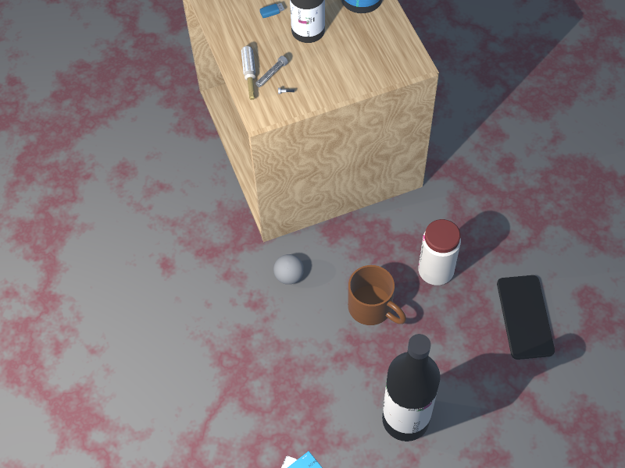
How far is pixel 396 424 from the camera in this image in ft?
5.077

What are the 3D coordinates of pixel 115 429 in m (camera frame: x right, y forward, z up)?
(-0.316, 1.620, -0.313)

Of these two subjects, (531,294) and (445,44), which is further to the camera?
(445,44)

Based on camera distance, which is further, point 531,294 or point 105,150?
point 105,150

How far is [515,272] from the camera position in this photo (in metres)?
1.745

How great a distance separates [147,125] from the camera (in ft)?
6.272

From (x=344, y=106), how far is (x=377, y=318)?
37.2 cm

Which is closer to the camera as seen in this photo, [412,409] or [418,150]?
[412,409]

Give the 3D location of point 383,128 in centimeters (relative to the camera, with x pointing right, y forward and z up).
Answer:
(11.3, 161.9, 16.9)

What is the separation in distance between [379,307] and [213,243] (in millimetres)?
332

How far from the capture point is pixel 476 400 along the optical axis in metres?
1.632

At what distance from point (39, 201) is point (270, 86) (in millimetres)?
543

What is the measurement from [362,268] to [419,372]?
306 millimetres

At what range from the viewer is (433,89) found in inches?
62.17

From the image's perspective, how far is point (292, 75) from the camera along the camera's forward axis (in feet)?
5.112

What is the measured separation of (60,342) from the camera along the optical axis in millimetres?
1697

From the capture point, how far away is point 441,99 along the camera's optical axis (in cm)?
192.9
